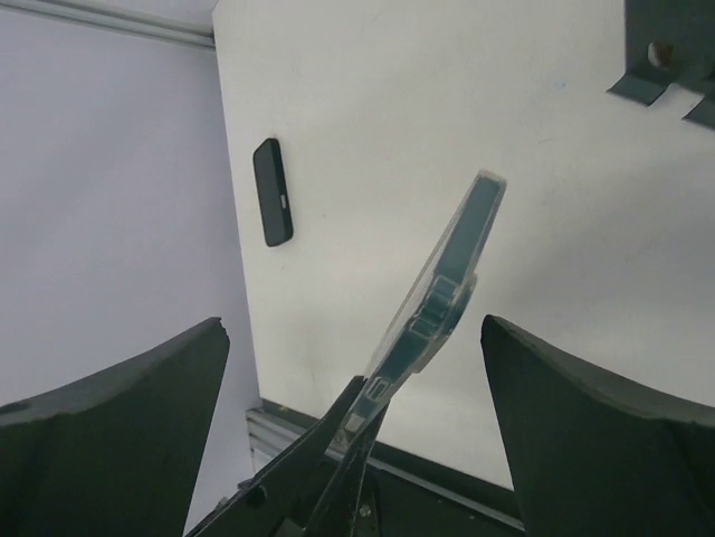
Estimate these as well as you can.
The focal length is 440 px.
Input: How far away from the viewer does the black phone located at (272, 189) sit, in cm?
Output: 63.0 centimeters.
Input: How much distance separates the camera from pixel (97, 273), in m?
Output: 0.713 meters.
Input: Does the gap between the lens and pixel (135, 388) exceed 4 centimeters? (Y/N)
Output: Y.
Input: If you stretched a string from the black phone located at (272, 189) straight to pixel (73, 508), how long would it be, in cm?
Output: 58.7 centimeters.
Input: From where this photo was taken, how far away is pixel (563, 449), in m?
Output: 0.090 meters.
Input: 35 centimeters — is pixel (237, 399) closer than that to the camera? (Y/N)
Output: N.
